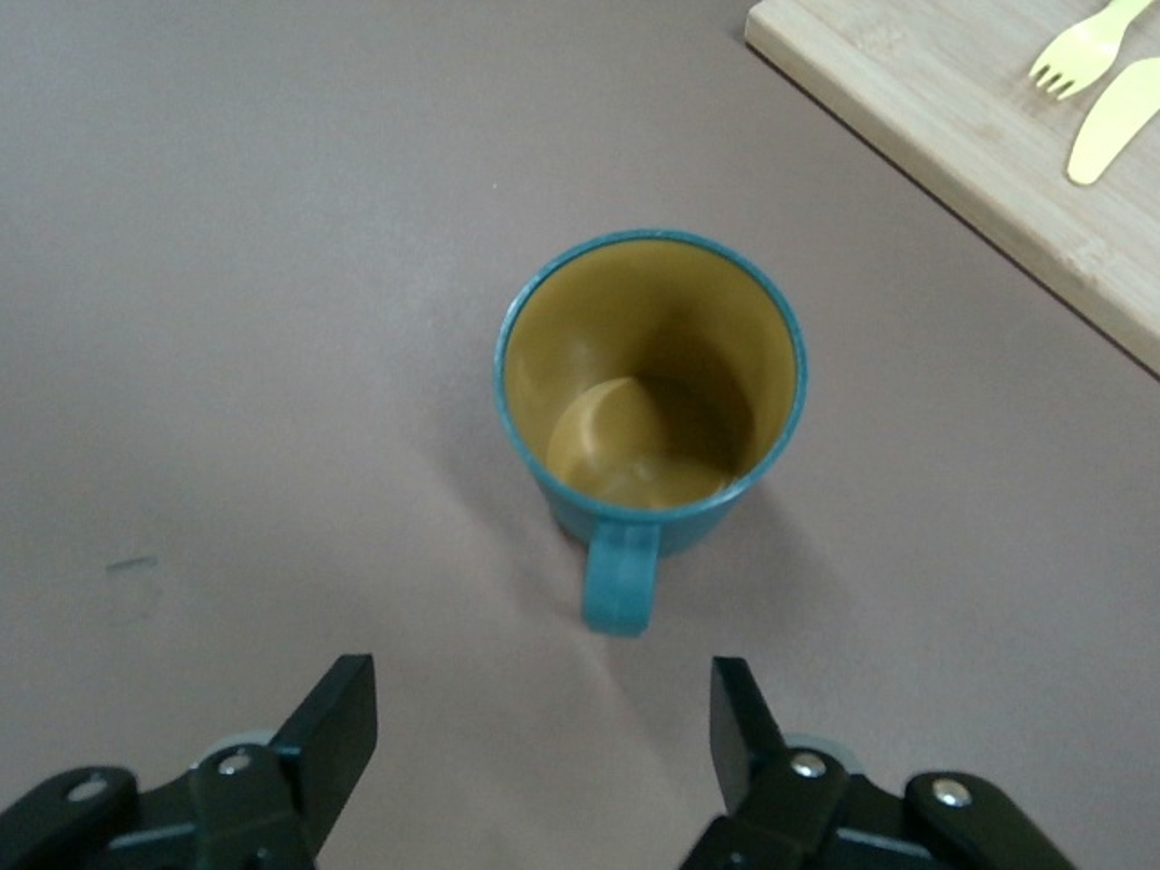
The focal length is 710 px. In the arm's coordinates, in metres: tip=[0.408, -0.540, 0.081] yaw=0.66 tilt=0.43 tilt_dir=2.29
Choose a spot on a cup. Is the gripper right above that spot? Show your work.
Cup: at (649, 352)
Spot straight below the gripper: (566, 702)
Gap right in the image ≈ 0.034 m
Gap up in the image ≈ 0.124 m
Image right, in the arm's axes = (cos(yaw), sin(yaw)) = (cos(0.66), sin(0.66)) = (0.790, 0.613)
Image up, in the arm's axes = (-sin(yaw), cos(yaw)) = (-0.613, 0.790)
Move = gap right × image right + gap up × image up = 0.034 × (0.790, 0.613) + 0.124 × (-0.613, 0.790) = (-0.049, 0.119) m
Target = tip + move = (0.408, -0.540) + (-0.049, 0.119) = (0.359, -0.421) m
Distance to move = √((-0.049)² + 0.119²) = 0.129 m
Lined up (within 0.02 m)? 0.129 ≥ 0.02, so no
